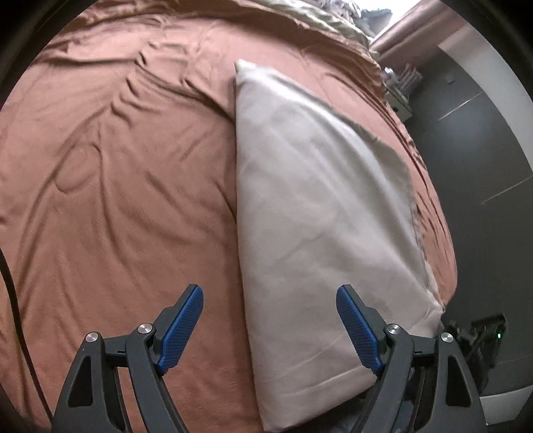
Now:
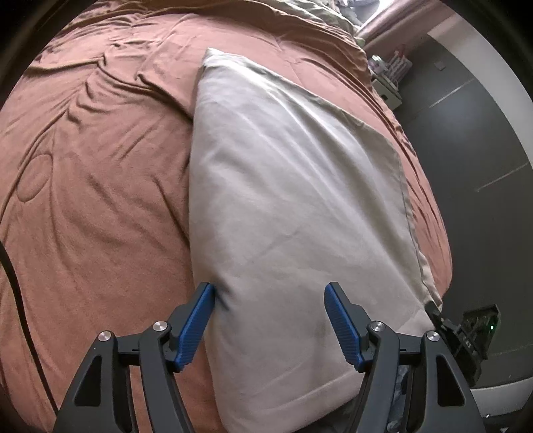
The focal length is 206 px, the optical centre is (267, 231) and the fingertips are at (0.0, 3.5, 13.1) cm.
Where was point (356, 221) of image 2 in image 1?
[372, 228]
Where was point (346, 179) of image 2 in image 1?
[365, 189]
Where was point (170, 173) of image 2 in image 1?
[229, 177]
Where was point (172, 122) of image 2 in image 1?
[225, 129]
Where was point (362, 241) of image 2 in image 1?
[377, 246]
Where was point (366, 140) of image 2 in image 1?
[380, 154]
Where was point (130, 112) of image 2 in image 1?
[182, 115]
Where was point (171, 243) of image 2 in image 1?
[234, 243]
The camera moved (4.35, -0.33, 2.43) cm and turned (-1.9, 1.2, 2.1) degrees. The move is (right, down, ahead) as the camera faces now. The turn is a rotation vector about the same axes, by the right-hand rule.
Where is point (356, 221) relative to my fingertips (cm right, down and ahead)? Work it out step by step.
In image 1: (372, 228)
Lens distortion: too large to triangulate
Estimated depth ≈ 17.9 cm
Right of the camera ≈ 8.3 cm
Down from the camera ≈ -0.9 cm
Offset = (right, down, depth) - fingertips = (8.3, -0.9, 17.9) - (0.0, 3.5, 13.1) = (8.3, -4.4, 4.8) cm
Between the fingers? no
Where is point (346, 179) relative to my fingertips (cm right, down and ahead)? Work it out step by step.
In image 1: (365, 189)
Lens distortion: too large to triangulate
Estimated depth ≈ 19.7 cm
Right of the camera ≈ 8.2 cm
Down from the camera ≈ -5.3 cm
Offset = (right, down, depth) - fingertips = (8.2, -5.3, 19.7) - (0.0, 3.5, 13.1) = (8.2, -8.8, 6.6) cm
Between the fingers? no
